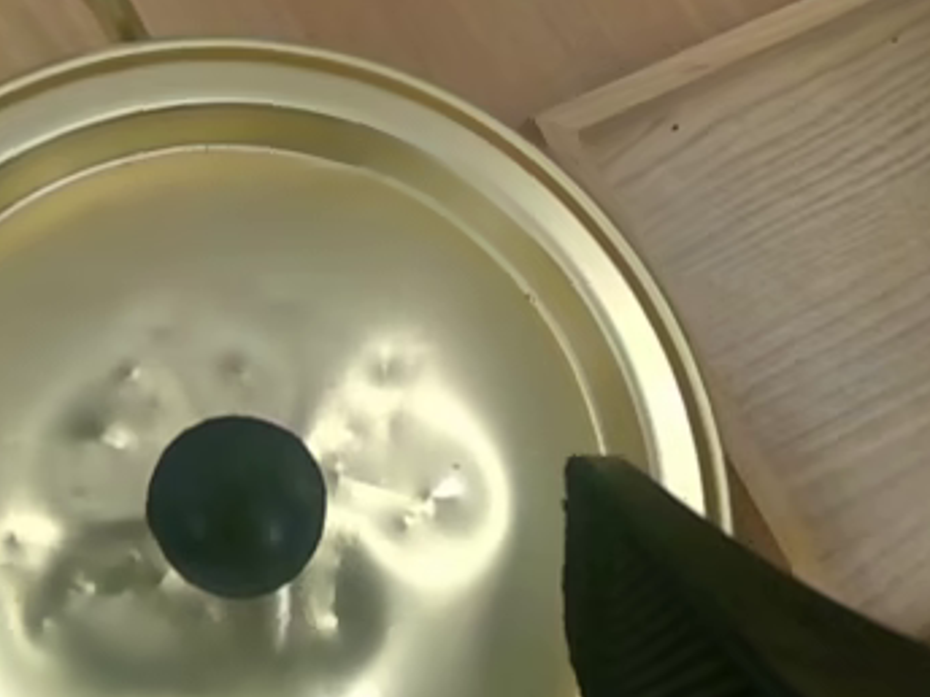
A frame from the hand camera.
If this photo were cut into a left photo and a right photo, which one, right or left, would the lid mostly be missing from?
right
Suppose someone pokes the lid so it slides right in the picture; does it go away from the centre or toward the centre of the frame?
toward the centre
